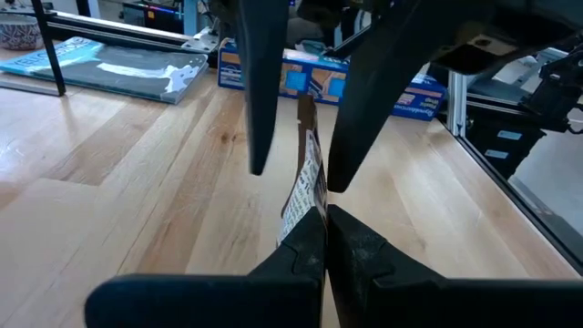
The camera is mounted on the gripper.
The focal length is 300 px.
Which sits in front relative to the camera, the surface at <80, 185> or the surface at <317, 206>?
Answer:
The surface at <317, 206>.
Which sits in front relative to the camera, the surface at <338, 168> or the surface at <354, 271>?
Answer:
The surface at <354, 271>.
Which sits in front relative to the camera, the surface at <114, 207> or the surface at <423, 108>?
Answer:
The surface at <114, 207>.
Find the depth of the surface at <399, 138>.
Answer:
0.410 m.
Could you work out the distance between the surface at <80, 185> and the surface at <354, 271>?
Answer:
0.243 m.
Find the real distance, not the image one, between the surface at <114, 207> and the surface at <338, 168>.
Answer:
0.187 m.
